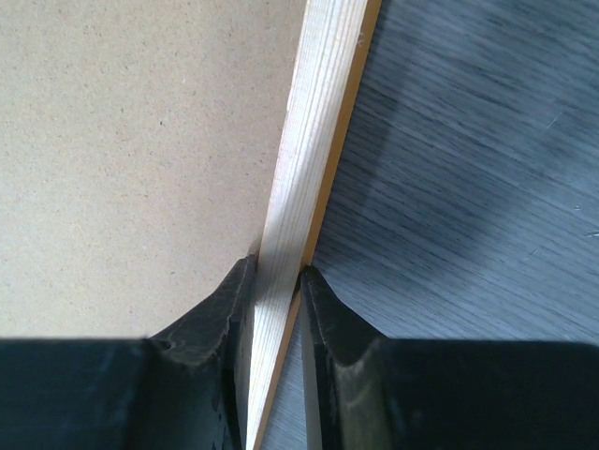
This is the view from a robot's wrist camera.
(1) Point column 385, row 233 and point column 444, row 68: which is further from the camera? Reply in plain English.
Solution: Point column 385, row 233 is farther.
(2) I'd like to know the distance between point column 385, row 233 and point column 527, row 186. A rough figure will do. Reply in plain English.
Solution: Around 0.05m, point to point.
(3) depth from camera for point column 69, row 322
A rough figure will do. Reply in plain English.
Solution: 0.23m from the camera.
